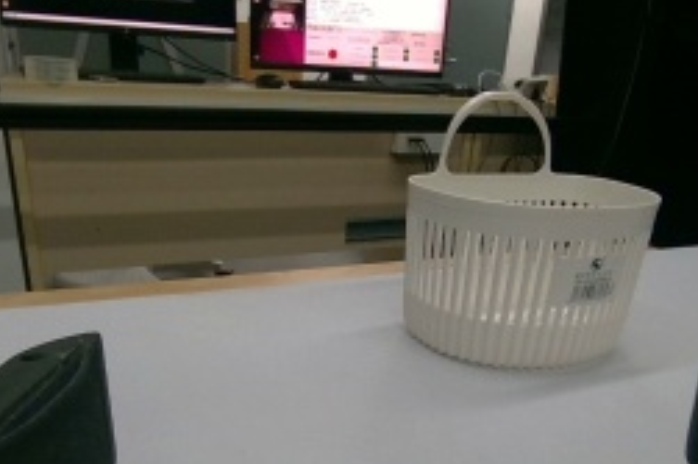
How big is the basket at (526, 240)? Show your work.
Actual size ≈ 14.3 cm
Edge pixels: (408, 202), (638, 271)
Apparent size = √((638 − 408)² + (271 − 202)²) = 240 px
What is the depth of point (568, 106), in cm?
147.2
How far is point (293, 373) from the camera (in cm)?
34.9
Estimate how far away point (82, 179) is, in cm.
135.4
